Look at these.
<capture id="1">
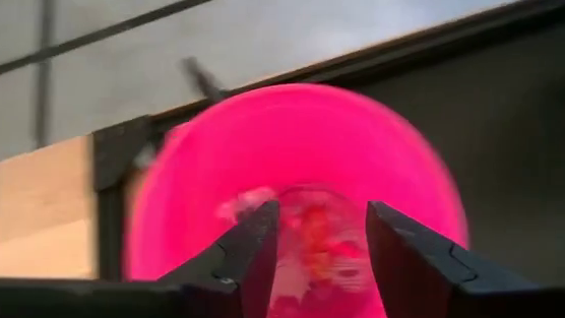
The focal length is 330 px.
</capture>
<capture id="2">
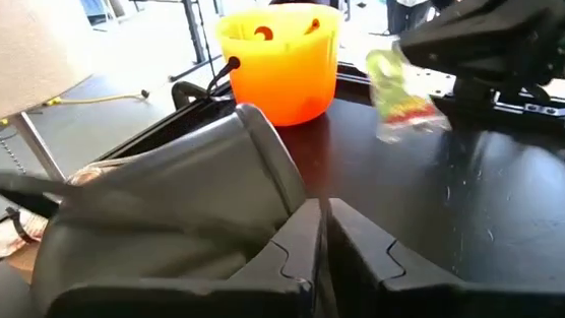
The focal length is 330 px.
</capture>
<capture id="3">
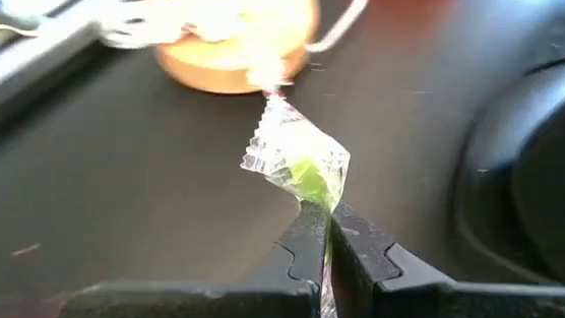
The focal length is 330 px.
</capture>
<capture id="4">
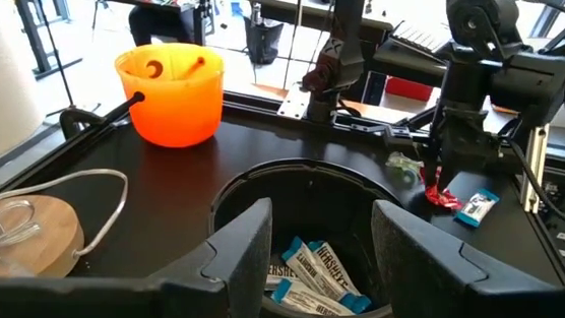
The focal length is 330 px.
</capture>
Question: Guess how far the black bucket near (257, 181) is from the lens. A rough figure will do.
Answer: It's 331 mm away.

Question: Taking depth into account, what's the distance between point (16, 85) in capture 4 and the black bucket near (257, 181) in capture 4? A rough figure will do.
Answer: approx 213 mm

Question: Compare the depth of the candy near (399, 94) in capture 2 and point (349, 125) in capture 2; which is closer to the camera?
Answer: Looks like the candy near (399, 94) in capture 2.

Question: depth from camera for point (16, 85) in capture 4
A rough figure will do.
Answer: Depth: 252 mm.

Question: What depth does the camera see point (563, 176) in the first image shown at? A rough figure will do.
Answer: Depth: 243 mm.

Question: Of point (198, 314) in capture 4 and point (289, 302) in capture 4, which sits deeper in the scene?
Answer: That's point (289, 302) in capture 4.

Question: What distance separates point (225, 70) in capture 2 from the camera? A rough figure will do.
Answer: It's about 420 mm away.

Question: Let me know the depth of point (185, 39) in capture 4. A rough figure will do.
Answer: It's about 2295 mm away.

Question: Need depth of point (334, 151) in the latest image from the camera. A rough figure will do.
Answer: I'd estimate 600 mm.

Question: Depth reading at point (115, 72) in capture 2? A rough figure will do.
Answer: 3038 mm from the camera.

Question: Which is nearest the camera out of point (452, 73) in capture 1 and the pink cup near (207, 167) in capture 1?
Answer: The pink cup near (207, 167) in capture 1.

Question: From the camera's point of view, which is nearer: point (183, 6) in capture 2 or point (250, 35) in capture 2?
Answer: I'd say point (250, 35) in capture 2.

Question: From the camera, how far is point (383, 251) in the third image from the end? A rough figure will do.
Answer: Point (383, 251) in the third image from the end sits about 69 mm away.

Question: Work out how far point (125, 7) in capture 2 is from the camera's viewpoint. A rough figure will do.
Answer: 3935 mm, roughly.

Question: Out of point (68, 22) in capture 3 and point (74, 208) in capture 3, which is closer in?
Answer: The closer one is point (74, 208) in capture 3.

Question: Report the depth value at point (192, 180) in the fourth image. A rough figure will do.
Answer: I'd estimate 498 mm.

